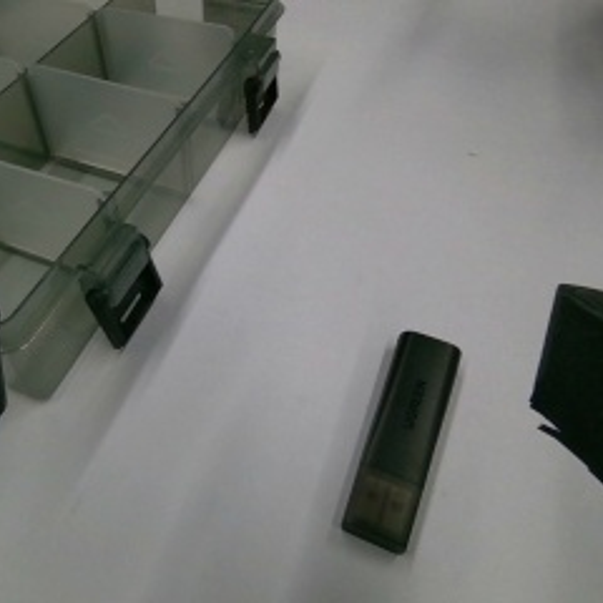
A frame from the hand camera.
width (the memory stick at <400, 440>): 0.017m
